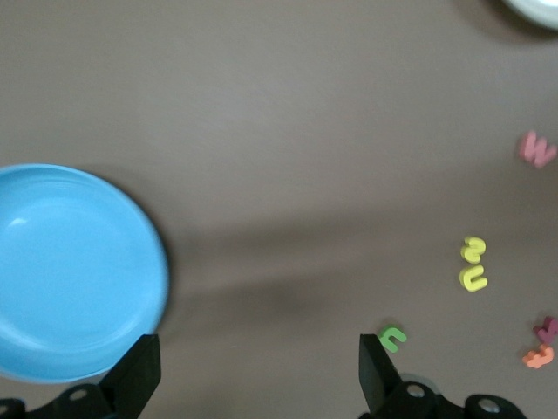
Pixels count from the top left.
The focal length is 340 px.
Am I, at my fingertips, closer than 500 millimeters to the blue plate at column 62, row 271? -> yes
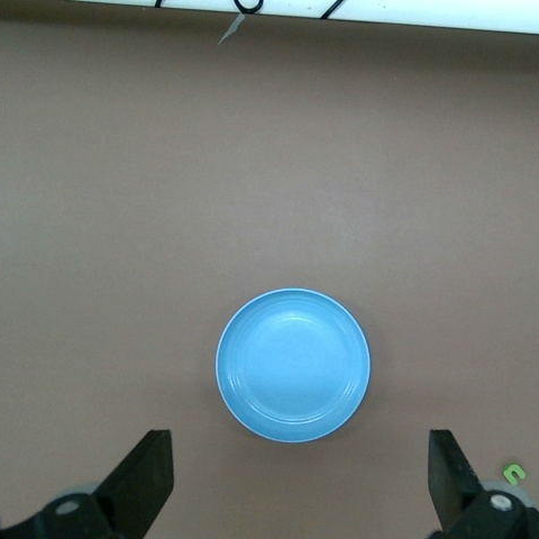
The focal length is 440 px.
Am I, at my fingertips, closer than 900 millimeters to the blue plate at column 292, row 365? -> yes
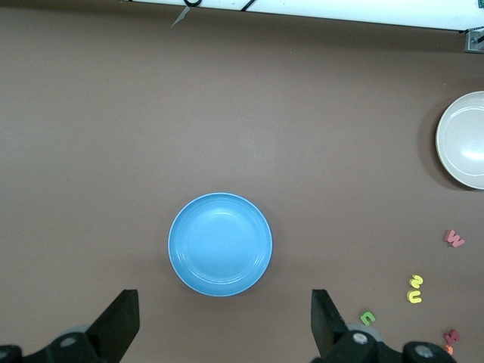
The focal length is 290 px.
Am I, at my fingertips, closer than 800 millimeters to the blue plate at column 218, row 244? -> yes
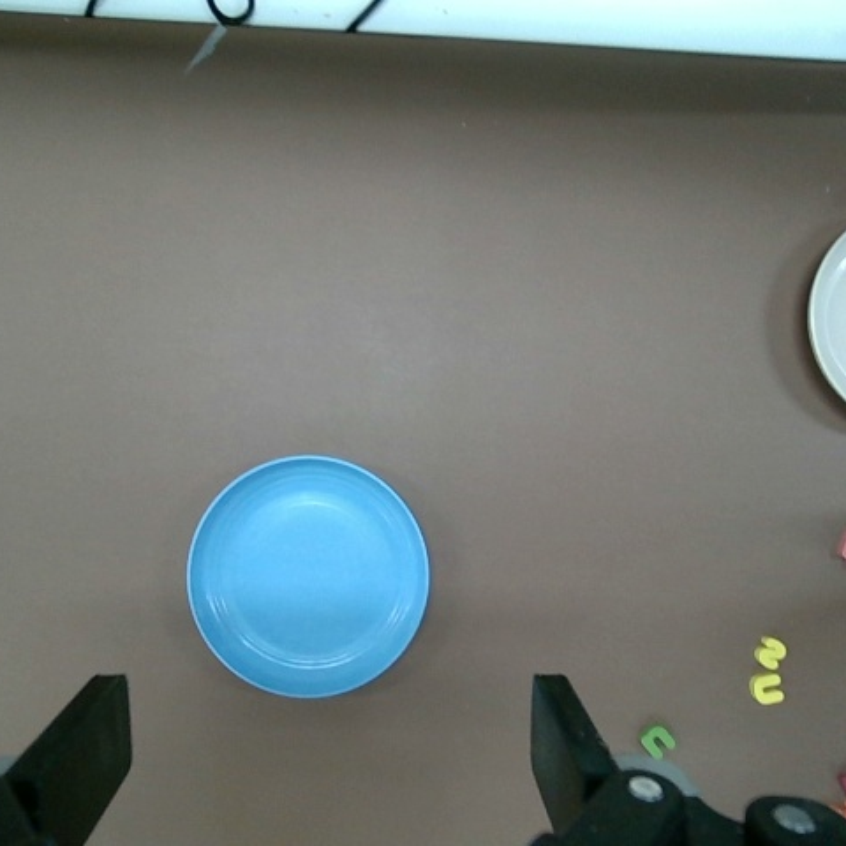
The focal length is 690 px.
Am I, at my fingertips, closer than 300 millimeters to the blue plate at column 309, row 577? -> no
